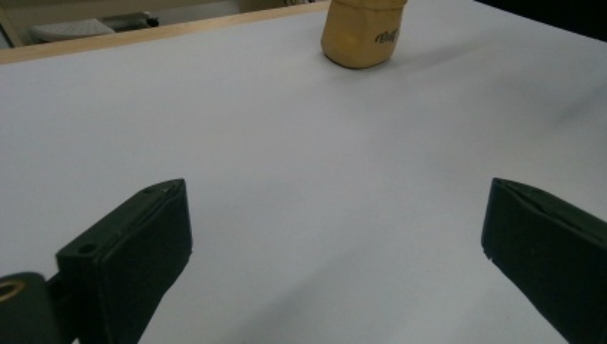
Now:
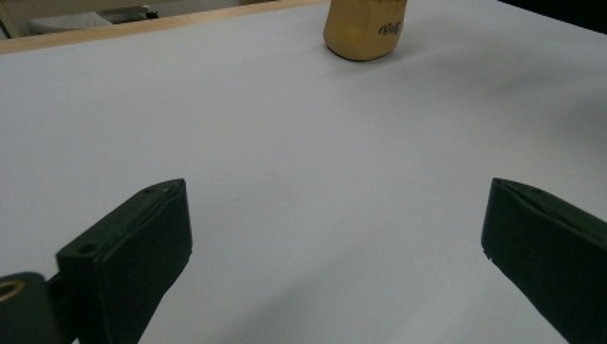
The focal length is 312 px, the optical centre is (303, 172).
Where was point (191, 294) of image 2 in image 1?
[190, 300]
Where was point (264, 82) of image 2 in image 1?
[262, 90]
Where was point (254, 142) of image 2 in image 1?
[252, 150]
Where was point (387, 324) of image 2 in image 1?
[381, 329]
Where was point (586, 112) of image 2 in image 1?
[579, 118]
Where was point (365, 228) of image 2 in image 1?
[361, 235]
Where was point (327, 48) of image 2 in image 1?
[324, 55]
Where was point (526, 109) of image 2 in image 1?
[520, 116]
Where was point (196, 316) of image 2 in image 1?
[195, 321]
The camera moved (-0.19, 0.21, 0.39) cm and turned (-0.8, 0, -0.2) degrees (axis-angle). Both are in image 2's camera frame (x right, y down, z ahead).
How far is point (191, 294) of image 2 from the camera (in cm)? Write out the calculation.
Same point in image 1: (190, 300)
Lens distortion: small
Corrected for the turn = (190, 300) rotated by (0.8, 0, 0.2) degrees = (190, 295)
Disparity in x = 190 - 191 = -1 px, too small to triangulate
Estimated depth ~ 14.2 cm
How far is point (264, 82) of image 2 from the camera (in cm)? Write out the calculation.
Same point in image 1: (262, 90)
Lens distortion: small
Corrected for the turn = (262, 90) rotated by (0.8, 0, 0.2) degrees = (262, 85)
Disparity in y = 85 - 82 = 3 px, too small to triangulate
Estimated depth ~ 28.3 cm
